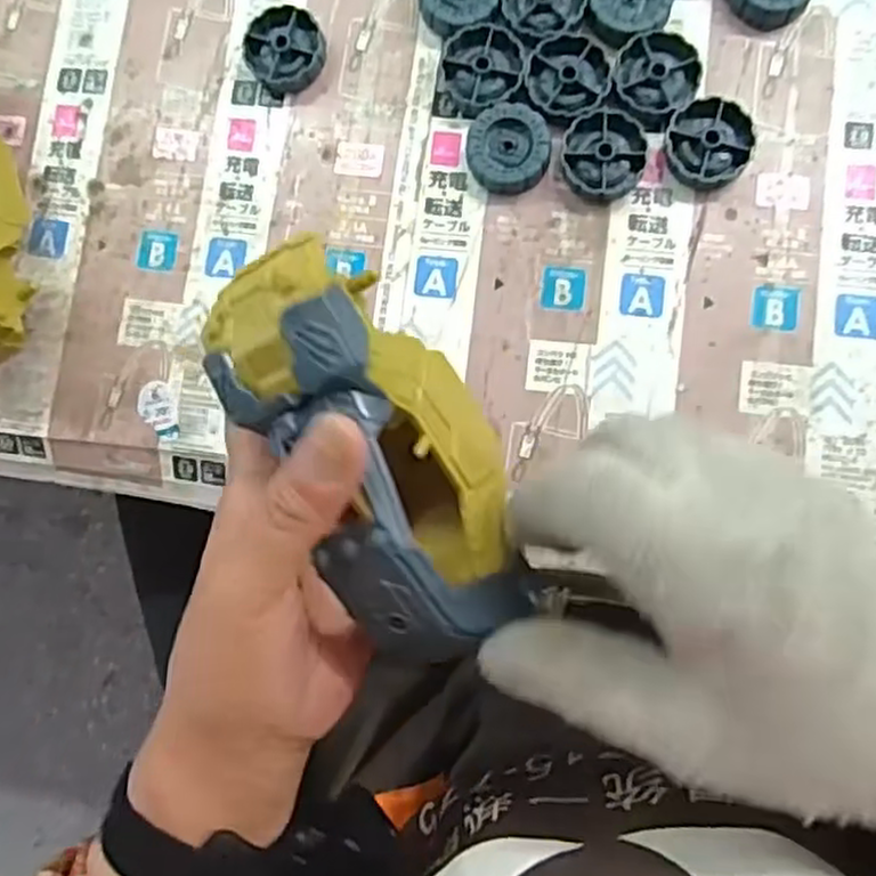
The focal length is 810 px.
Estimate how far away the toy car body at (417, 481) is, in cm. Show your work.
Opposite edges: (261, 257), (486, 638)
Real size ≈ 14.8 cm
Size in the image = √((486 − 261)² + (638 − 257)²) = 442 px
Distance = focal length × real size ÷ size in the image = 810 × 14.8 ÷ 442 = 27.1 cm
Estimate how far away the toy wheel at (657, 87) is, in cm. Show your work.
Opposite edges: (689, 43), (626, 110)
Real size ≈ 4.3 cm
Size in the image = √((689 − 626)² + (110 − 43)²) = 92 px
Distance = focal length × real size ÷ size in the image = 810 × 4.3 ÷ 92 = 37.9 cm
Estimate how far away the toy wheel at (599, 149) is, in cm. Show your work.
Opposite edges: (604, 106), (604, 202)
Real size ≈ 4.4 cm
Size in the image = 202 − 106 = 96 px
Distance = focal length × real size ÷ size in the image = 810 × 4.4 ÷ 96 = 37.1 cm
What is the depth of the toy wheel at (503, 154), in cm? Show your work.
Opposite edges: (508, 102), (508, 195)
Real size ≈ 4.3 cm
Size in the image = 195 − 102 = 93 px
Distance = focal length × real size ÷ size in the image = 810 × 4.3 ÷ 93 = 37.5 cm
